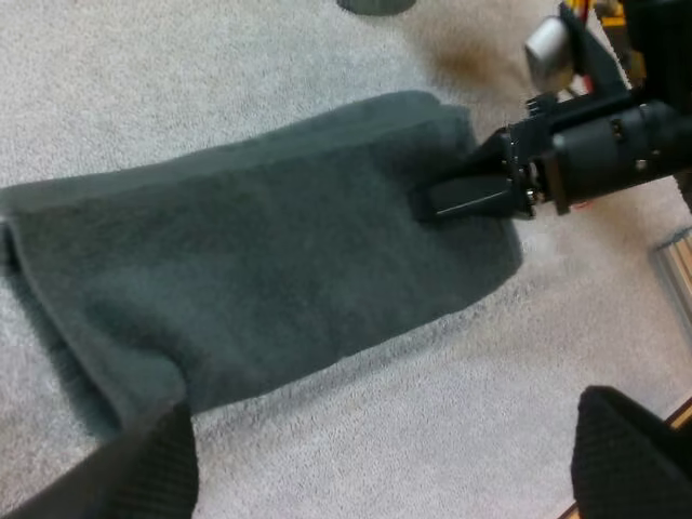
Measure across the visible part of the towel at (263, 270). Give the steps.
True span ≈ 14.4 cm
Endpoints: (227, 145), (295, 380)
Span in pixels = √((295 − 227)² + (380 − 145)²) = 245 px
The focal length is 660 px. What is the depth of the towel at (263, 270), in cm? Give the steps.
Distance from the camera = focal length × true span / span in pixels = 660 × 14.4 / 245 = 38.8 cm
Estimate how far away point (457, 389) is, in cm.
42.9
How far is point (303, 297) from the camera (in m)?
0.39
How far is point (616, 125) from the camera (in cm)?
35.3
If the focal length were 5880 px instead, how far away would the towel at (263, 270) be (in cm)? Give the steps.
Distance from the camera = focal length × true span / span in pixels = 5880 × 14.4 / 245 = 345.6 cm
